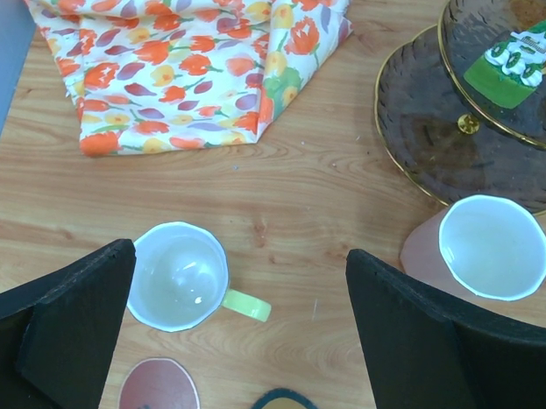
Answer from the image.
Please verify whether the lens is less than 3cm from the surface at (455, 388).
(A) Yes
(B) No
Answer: (B)
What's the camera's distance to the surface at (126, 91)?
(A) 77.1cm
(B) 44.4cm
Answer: (B)
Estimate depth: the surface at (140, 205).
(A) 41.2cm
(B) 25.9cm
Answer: (A)
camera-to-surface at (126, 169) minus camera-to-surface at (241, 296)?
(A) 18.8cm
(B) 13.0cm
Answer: (B)
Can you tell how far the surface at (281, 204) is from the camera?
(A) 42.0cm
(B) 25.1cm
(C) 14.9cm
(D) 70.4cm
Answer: (A)
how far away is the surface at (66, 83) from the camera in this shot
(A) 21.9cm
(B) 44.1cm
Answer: (B)
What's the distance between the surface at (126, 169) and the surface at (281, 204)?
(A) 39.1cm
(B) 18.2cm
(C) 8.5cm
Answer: (B)
